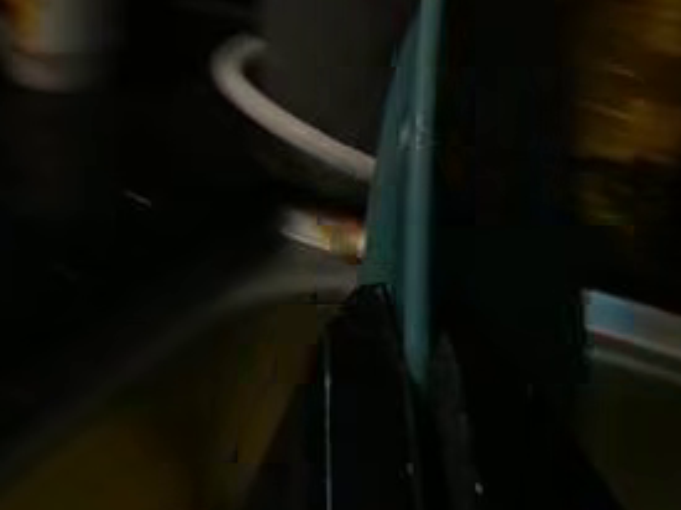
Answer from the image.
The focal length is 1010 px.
Camera distance of the spot at (635, 384)? Answer in a sentence. The range from the camera to the spot at (635, 384) is 39.7 centimeters.
Give me the range from the camera to the spot at (60, 80). Answer in a sentence. Seen from the camera, the spot at (60, 80) lies at a depth of 53.8 centimeters.
quick check: the spot at (325, 427) or the spot at (120, 375) closer to cam? Answer in a sentence. Between the spot at (325, 427) and the spot at (120, 375), the one that comes first in depth is the spot at (325, 427).
What's the camera depth reading for the spot at (112, 427)? Answer in a sentence. Relative to the camera, the spot at (112, 427) sits at a depth of 35.7 centimeters.
How far would I have to move to get from the spot at (635, 384) to the spot at (263, 340) in a straight line? Reply in plain English. Straight-line distance, the spot at (635, 384) to the spot at (263, 340): 14.8 centimeters.
Please give distance of the spot at (112, 427) from the spot at (325, 427). Answer in a sentence. The Euclidean distance from the spot at (112, 427) to the spot at (325, 427) measures 29.0 centimeters.
Please compute the straight-line distance between the spot at (120, 375) and the spot at (60, 80). Answer in a sentence. In the real scene, the spot at (120, 375) and the spot at (60, 80) are separated by 23.8 centimeters, point to point.
